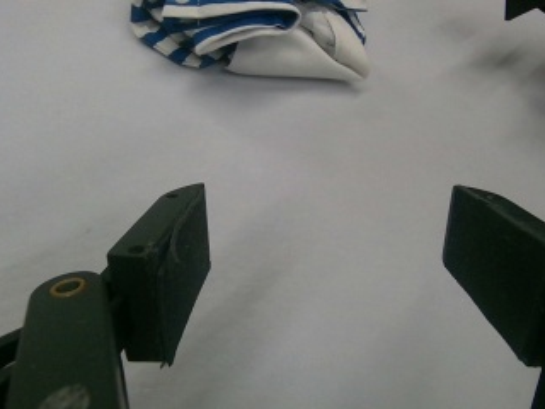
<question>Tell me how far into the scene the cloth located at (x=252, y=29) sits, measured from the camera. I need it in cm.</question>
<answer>19.1</answer>
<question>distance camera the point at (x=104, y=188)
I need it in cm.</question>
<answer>16.4</answer>
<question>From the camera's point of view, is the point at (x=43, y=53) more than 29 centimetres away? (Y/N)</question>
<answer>N.</answer>
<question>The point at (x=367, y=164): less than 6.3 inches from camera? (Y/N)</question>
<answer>N.</answer>
